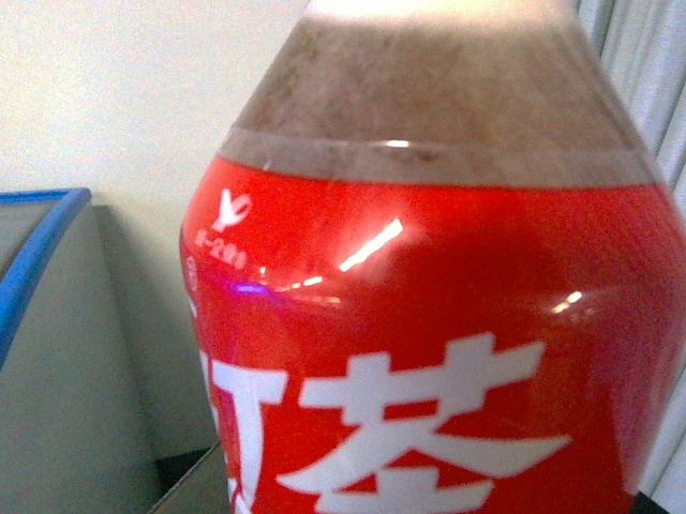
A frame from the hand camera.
Query: How far apart are the surface at x=404, y=442 and the surface at x=363, y=444 in real space, point to point?
Result: 0.011m
Query: Estimate the real-world distance between the surface at x=70, y=196 and the surface at x=69, y=197.
Result: 0.007m
Query: Tell me: the surface at x=382, y=386 or the surface at x=70, y=196, which is nearer the camera?
Result: The surface at x=382, y=386
Query: How far away from the viewer does the surface at x=363, y=444 sit?
Result: 0.119m
Query: camera to the surface at x=69, y=197 distance pls
Result: 0.667m
Query: From this vantage point, how far off is the surface at x=404, y=442?
Result: 0.120m
